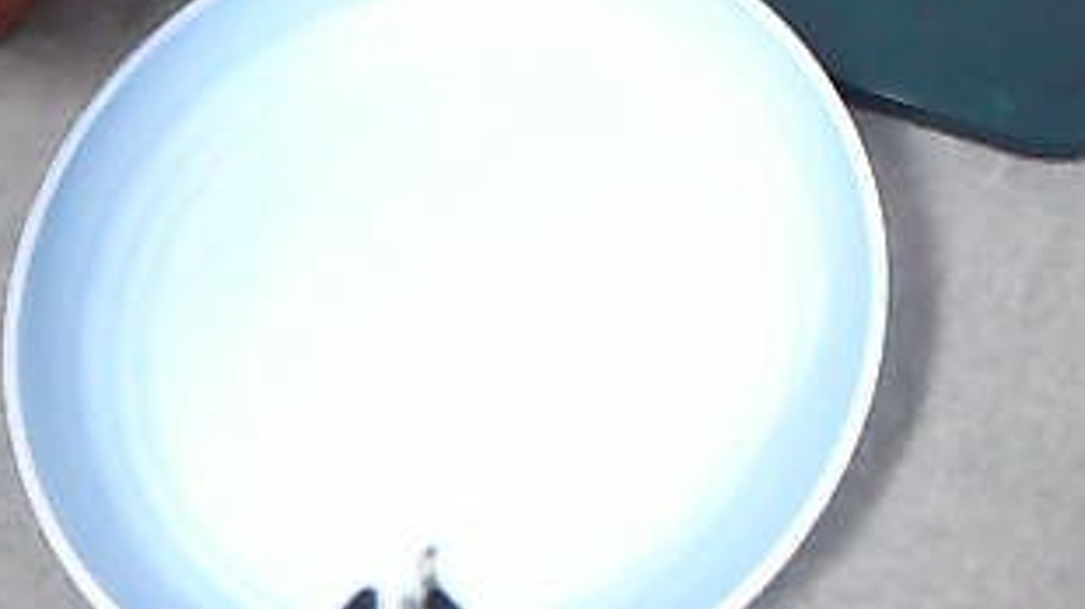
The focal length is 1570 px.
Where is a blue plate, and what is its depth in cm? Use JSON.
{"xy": [442, 278], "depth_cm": 37.7}
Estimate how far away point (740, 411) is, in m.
0.35
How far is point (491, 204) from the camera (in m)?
0.38
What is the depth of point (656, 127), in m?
0.38
